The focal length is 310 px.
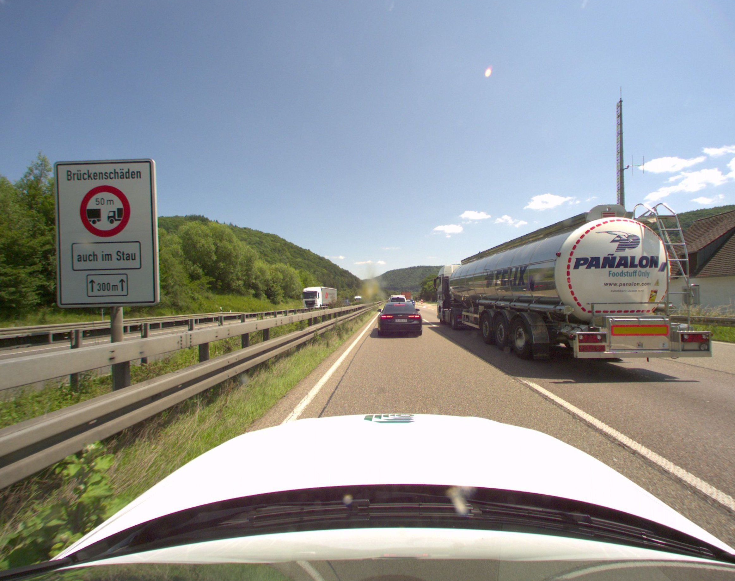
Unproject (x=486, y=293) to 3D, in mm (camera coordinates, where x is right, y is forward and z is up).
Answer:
(4280, 10728, -134)

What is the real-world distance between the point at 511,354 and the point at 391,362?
3.36 meters

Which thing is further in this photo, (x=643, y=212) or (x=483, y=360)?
(x=483, y=360)

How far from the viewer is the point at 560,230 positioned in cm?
712

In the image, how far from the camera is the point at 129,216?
4.54 metres

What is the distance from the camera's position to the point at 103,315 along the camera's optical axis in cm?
2720

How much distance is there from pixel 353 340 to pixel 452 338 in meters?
3.80

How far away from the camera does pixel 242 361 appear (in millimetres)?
4993

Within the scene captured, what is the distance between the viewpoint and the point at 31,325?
2126 cm

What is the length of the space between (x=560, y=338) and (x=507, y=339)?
5.96 ft

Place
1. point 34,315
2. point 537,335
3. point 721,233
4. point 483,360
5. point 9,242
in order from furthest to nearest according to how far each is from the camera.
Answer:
point 34,315
point 9,242
point 721,233
point 483,360
point 537,335

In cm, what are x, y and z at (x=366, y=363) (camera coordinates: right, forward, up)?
(0, 730, -172)

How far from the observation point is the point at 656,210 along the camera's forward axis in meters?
5.98

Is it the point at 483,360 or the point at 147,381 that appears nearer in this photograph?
the point at 147,381

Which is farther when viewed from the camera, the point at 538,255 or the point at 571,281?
the point at 538,255

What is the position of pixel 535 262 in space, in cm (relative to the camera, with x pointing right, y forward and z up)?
(398, 701, 64)

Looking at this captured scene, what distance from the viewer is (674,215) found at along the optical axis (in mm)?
5551

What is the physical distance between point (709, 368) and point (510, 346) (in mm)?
3875

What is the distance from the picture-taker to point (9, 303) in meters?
20.8

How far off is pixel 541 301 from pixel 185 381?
23.4 ft

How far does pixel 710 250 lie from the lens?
17324 millimetres

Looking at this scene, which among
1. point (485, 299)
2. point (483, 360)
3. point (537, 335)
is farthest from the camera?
point (485, 299)

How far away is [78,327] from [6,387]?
23.9 meters
